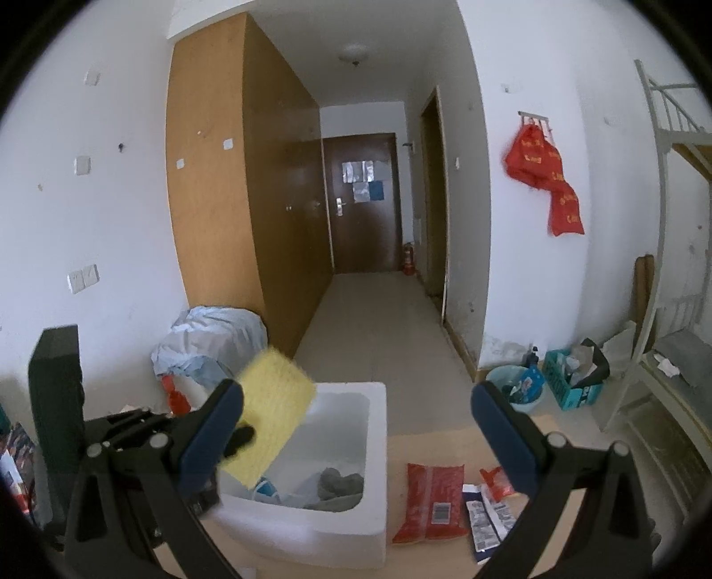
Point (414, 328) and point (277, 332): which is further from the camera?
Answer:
Point (414, 328)
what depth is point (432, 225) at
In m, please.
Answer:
2.62 m
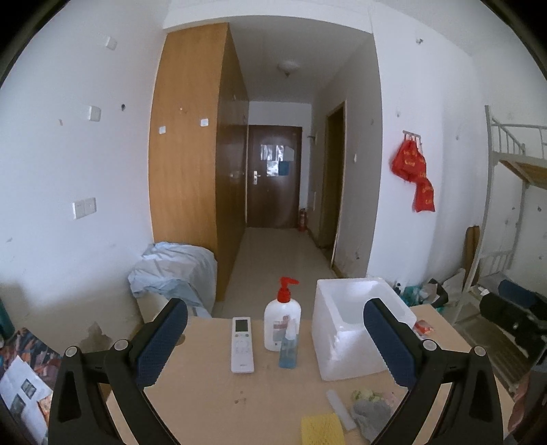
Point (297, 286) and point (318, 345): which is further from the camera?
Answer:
Point (297, 286)
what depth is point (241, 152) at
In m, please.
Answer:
2.88 m
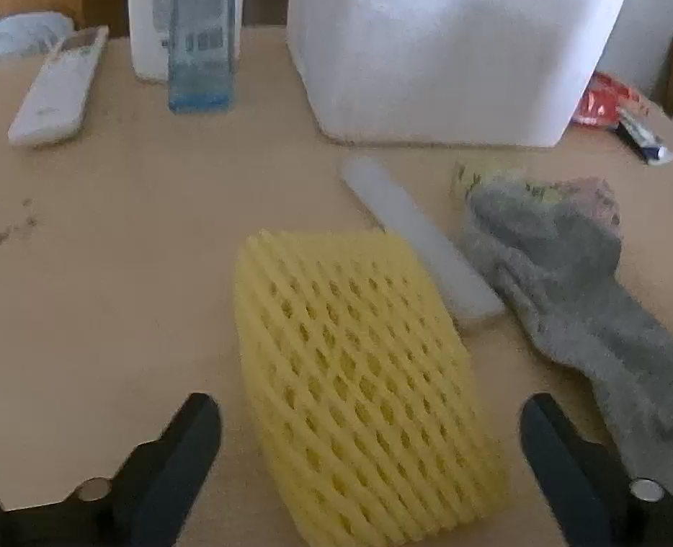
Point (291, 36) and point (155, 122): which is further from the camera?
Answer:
Point (291, 36)
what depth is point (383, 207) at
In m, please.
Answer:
0.20 m
